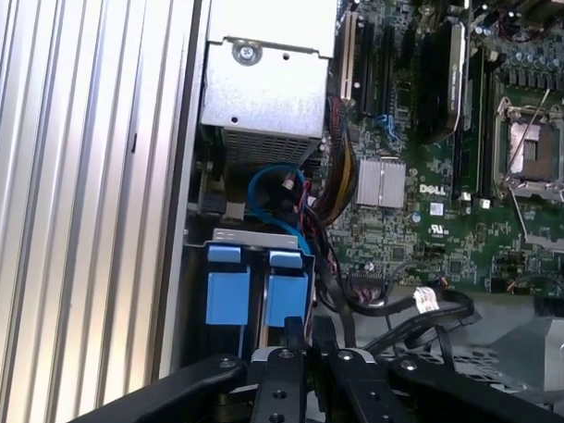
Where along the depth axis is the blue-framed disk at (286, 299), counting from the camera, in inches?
about 7.4 in

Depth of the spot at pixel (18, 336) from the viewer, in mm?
about 311 mm

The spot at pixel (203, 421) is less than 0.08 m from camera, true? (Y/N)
N

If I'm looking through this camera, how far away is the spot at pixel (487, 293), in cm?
about 35.4 cm

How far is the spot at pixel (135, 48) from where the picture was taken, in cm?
about 34.7 cm

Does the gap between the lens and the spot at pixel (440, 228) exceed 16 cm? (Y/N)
Y

